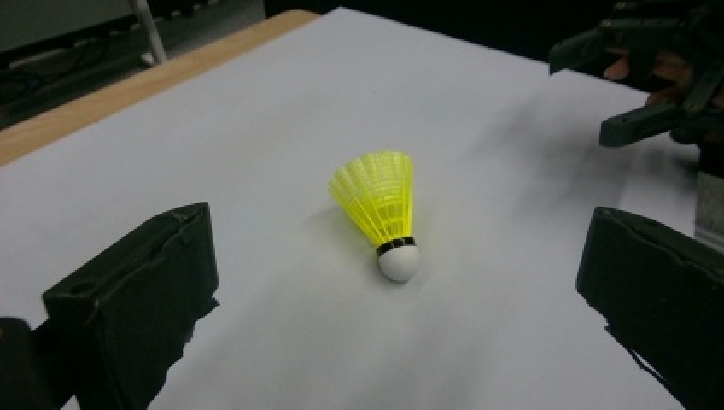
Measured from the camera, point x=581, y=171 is 33.5cm away.
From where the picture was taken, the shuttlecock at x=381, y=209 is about 24.4cm away.
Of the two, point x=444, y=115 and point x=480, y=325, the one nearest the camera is point x=480, y=325.
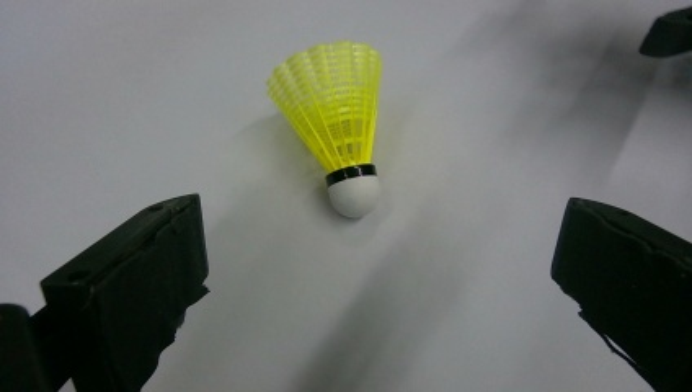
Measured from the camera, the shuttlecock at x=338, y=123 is 17.4cm away.
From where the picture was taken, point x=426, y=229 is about 19.3cm away.
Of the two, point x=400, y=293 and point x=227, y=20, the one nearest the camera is point x=400, y=293.
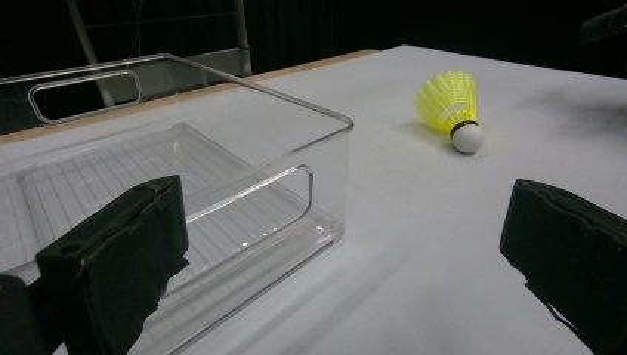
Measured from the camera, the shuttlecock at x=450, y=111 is 31.0cm away.
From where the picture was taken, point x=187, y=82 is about 31.2cm away.
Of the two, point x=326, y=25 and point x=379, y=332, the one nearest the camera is point x=379, y=332.
